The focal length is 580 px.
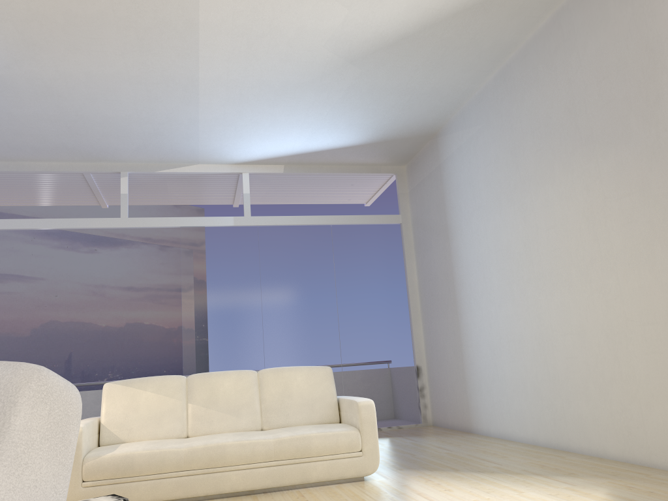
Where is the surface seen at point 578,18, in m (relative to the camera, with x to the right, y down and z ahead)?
(1.91, -1.81, 4.52)

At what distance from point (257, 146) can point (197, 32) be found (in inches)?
97.8

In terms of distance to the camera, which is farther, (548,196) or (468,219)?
(468,219)

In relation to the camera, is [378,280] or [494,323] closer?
[494,323]

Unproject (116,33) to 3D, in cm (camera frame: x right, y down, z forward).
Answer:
(-176, -175, 467)

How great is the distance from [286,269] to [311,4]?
383 cm

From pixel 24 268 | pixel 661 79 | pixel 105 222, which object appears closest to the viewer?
pixel 661 79

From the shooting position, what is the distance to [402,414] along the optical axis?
7.55m

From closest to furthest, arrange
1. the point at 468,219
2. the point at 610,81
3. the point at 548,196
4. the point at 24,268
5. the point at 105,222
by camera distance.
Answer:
1. the point at 610,81
2. the point at 548,196
3. the point at 468,219
4. the point at 105,222
5. the point at 24,268

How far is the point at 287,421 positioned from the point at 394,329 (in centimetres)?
335

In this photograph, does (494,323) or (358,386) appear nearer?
(494,323)

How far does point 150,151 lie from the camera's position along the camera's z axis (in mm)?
7069

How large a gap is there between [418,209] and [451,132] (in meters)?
1.37

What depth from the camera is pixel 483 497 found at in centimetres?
341

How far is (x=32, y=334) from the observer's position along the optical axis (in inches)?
431

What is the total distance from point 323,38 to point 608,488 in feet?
13.0

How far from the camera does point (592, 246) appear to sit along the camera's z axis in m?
4.42

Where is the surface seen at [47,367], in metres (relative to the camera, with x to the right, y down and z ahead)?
(-5.47, 2.24, 11.07)

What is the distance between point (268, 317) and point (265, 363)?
0.58 m

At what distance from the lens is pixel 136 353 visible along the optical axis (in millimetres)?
12640

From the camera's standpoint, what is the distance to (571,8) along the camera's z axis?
4.59 metres

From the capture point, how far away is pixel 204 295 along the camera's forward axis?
288 inches

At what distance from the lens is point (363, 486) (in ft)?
13.1
